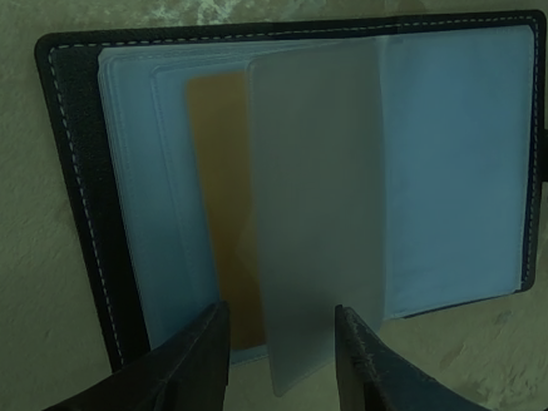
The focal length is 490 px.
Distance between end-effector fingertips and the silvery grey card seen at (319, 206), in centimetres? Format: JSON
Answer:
{"estimate_cm": 3.5}
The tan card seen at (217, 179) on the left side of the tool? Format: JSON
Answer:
{"estimate": true}
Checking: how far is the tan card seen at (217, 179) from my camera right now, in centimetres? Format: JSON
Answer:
{"estimate_cm": 13.6}
